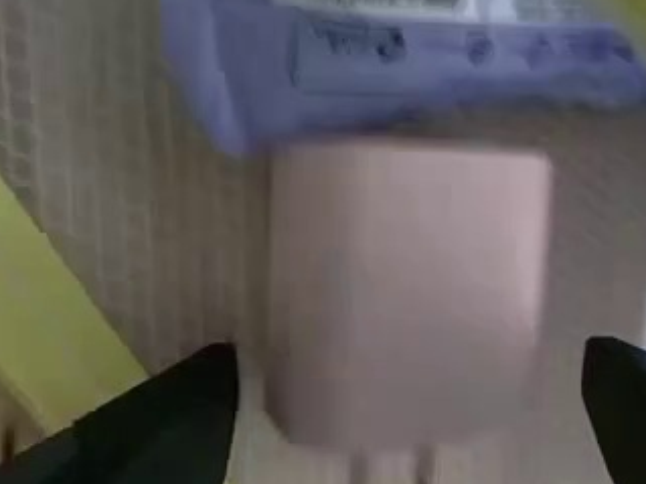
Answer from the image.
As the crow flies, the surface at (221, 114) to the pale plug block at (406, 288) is 0.037 meters.
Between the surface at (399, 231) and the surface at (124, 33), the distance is 0.050 meters.
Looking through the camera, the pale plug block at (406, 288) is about 0.097 meters away.
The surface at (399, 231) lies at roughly 0.095 meters from the camera.
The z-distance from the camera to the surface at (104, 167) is 0.099 meters.
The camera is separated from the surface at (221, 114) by 0.096 meters.
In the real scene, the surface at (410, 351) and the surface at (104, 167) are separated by 0.053 meters, point to point.
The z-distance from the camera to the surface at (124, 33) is 0.098 meters.
